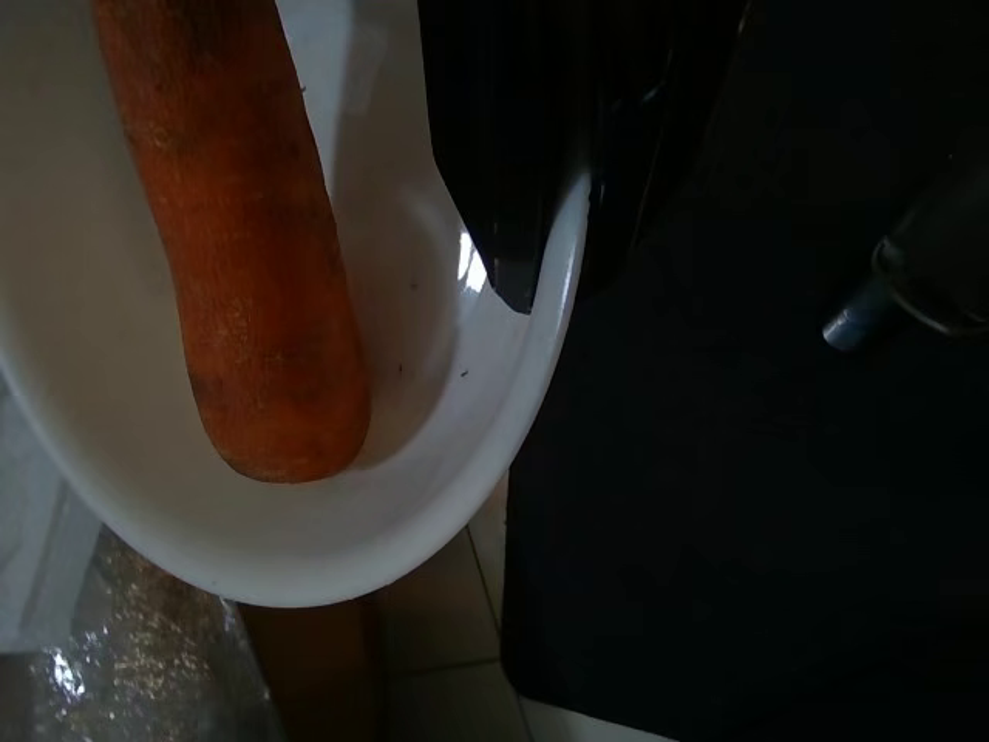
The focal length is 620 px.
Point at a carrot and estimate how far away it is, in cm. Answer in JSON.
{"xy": [249, 265], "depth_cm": 10.1}
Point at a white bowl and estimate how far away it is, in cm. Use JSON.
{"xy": [308, 543], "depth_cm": 11.0}
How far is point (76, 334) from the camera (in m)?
0.133
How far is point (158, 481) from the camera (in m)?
0.122
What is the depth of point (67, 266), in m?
0.134
